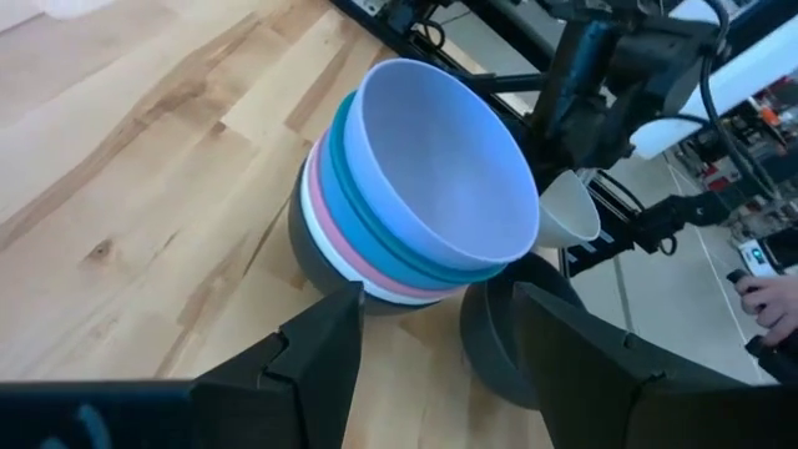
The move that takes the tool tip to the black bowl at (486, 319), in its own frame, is 0.056 m right, 0.123 m down and 0.181 m forward.
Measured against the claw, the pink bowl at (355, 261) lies left.
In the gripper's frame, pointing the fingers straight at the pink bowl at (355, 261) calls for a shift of 0.038 m left and 0.043 m down.
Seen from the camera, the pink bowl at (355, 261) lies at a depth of 0.237 m.
